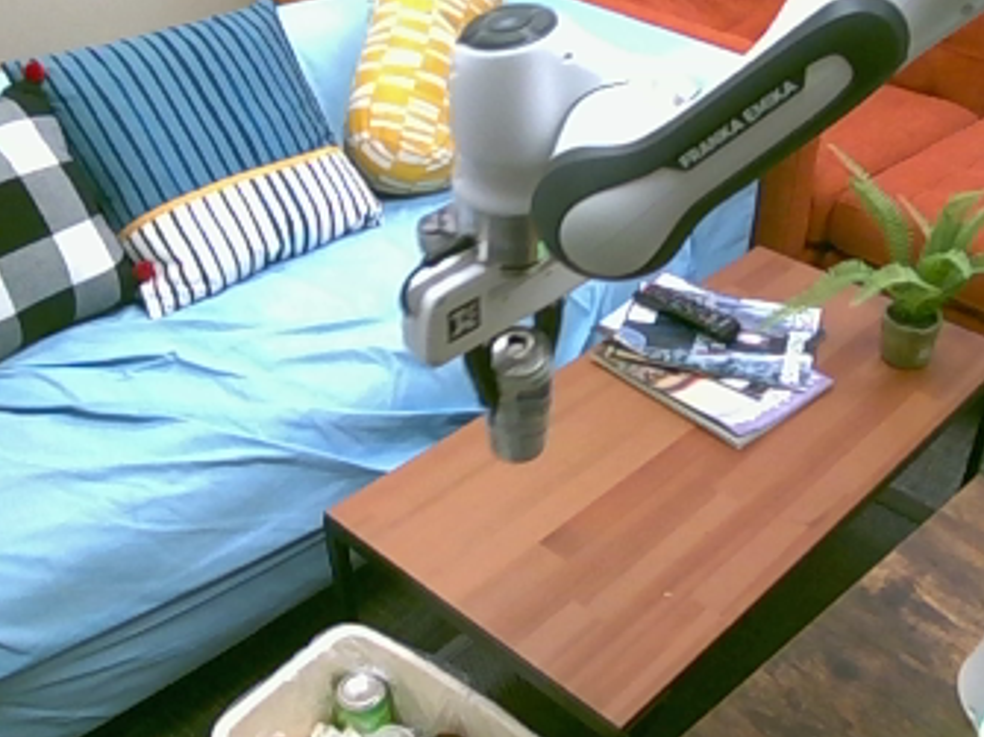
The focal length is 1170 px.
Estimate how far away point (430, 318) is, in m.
0.898
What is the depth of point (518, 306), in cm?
95.8
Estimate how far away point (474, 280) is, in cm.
90.2
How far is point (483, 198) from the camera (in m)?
0.867
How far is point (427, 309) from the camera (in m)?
0.897
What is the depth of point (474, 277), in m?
0.900
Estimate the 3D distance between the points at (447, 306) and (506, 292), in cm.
6.0
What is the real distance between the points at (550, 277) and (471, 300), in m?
0.082
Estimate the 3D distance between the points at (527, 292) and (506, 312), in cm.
2.4
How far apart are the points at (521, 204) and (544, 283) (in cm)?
11.6
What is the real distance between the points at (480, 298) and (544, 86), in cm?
18.9
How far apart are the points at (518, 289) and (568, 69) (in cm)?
20.4
